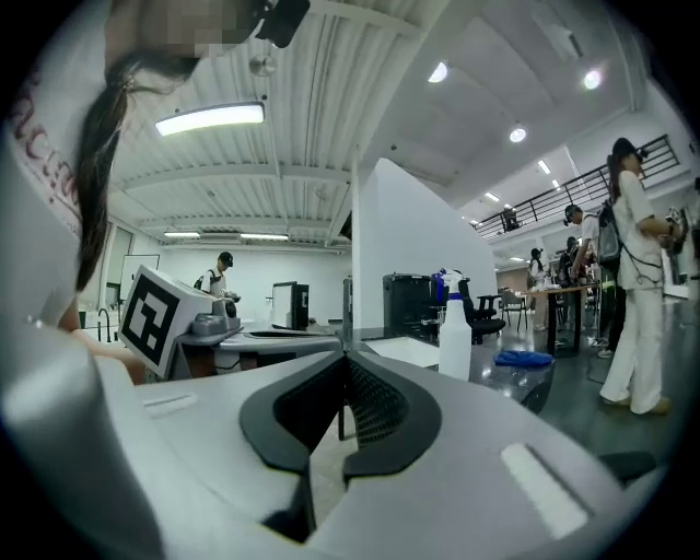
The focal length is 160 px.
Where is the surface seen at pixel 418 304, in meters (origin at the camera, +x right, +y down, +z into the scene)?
(0.746, 0.304, 1.731)

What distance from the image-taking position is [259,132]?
1321 mm

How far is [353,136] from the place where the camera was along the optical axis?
4.931ft

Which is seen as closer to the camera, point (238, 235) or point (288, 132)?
point (288, 132)

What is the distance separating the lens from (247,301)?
3694 mm

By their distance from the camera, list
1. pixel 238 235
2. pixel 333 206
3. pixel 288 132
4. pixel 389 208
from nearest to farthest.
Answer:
pixel 288 132 → pixel 389 208 → pixel 333 206 → pixel 238 235

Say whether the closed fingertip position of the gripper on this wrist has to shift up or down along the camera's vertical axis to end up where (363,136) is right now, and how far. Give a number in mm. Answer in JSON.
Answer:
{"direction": "up", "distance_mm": 1565}

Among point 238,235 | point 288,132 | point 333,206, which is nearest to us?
point 288,132

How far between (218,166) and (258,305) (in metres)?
3.104

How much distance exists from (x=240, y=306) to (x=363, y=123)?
435.6 centimetres

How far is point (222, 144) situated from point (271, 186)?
1003 mm

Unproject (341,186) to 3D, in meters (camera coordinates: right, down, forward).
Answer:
(-0.138, -1.416, 2.390)

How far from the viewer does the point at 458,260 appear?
2800mm

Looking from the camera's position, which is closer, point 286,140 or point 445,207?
point 286,140

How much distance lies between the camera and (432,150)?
13.795 feet

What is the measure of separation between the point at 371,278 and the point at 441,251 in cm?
186.2

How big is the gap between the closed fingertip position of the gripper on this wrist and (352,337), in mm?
811

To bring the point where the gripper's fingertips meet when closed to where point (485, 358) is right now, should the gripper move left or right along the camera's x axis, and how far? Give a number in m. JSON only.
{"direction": "right", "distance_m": 0.467}

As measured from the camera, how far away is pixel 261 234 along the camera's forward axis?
135.42 inches

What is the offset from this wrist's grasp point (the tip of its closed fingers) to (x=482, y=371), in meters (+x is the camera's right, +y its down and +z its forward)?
(0.381, 0.214, 0.249)

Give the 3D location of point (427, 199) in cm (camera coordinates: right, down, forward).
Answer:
(145.8, -147.8, 282.1)

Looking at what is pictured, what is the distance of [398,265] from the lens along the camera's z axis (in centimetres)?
226.6

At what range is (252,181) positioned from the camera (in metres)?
2.107

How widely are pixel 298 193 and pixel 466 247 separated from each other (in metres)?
3.411

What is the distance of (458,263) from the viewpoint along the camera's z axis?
2790mm

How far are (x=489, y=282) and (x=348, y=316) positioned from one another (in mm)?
3355
